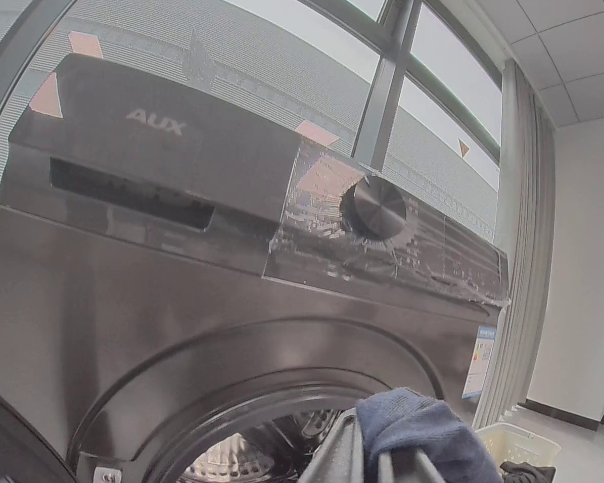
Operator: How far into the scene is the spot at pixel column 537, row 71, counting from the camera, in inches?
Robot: 59.0 in
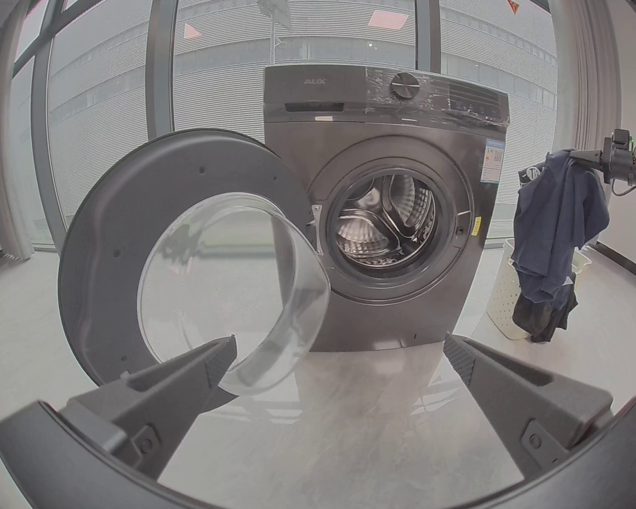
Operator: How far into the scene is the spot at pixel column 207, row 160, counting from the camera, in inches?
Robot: 9.0 in
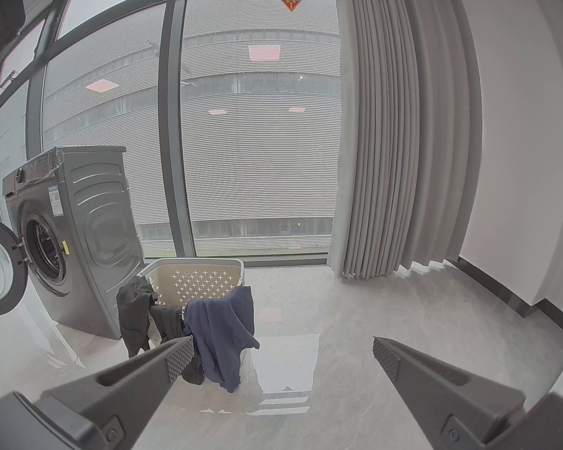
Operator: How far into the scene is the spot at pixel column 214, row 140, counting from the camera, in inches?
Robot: 45.0 in
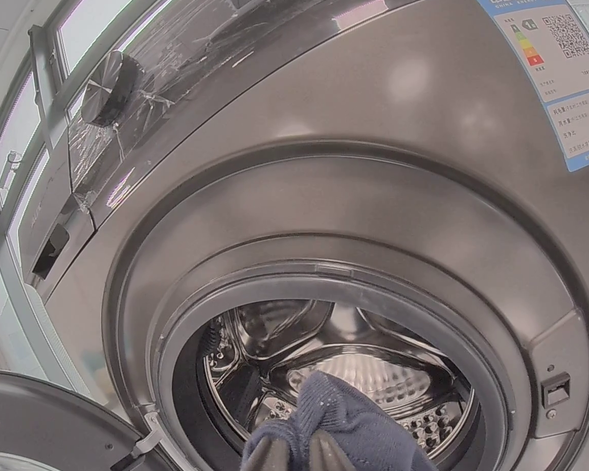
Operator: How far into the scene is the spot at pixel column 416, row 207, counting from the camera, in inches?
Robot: 5.3 in
